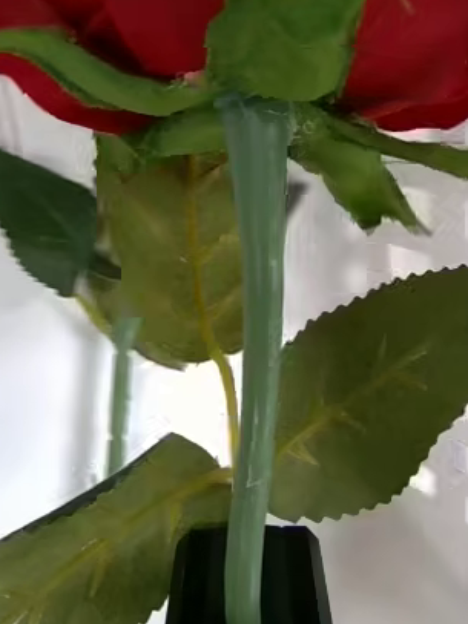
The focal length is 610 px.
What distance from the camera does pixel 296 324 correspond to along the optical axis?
254 mm

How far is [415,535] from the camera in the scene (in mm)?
289

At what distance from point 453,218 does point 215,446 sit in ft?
0.427

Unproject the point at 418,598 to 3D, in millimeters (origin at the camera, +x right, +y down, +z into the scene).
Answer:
(83, 128, 284)

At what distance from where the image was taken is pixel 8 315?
20.1 cm

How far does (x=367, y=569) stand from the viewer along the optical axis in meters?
0.301

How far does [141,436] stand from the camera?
0.238m

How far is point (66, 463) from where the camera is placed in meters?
0.228

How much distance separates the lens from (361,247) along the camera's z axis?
253mm

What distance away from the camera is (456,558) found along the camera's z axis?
273 millimetres

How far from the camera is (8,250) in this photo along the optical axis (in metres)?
0.194

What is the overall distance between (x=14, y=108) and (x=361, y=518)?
0.802 feet

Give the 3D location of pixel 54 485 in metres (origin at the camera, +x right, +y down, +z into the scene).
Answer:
(-0.066, 0.063, 0.228)

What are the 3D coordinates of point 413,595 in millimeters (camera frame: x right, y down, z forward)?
(81, 128, 286)
